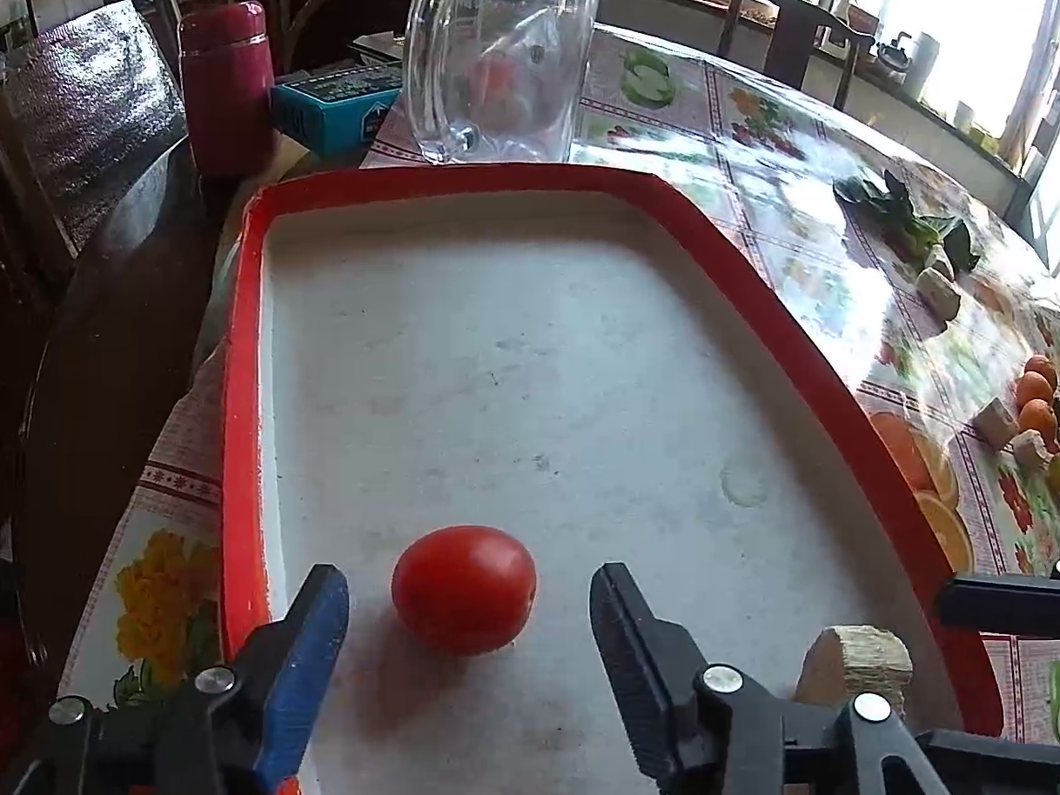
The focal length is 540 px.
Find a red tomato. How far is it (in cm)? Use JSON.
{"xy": [465, 590], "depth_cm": 11.5}
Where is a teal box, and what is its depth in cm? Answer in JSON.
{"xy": [338, 103], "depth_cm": 27.8}
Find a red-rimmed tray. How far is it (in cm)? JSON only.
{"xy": [243, 390], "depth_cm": 14.9}
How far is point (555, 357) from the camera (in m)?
0.198
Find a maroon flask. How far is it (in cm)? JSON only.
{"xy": [225, 85], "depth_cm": 28.5}
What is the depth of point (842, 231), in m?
0.316
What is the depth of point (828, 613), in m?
0.141
